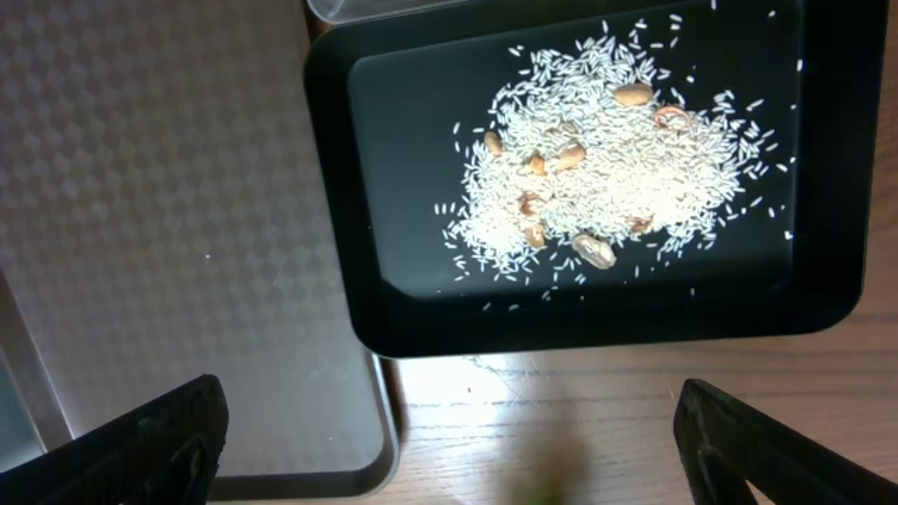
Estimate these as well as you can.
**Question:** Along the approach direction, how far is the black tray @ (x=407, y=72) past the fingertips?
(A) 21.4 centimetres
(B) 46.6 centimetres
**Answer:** A

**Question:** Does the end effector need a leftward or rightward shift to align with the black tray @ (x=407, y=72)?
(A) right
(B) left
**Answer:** B

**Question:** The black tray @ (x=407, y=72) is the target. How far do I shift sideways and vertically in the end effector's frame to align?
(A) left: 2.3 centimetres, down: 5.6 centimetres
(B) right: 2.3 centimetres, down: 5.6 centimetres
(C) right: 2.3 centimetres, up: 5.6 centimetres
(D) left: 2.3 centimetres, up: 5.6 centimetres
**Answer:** D

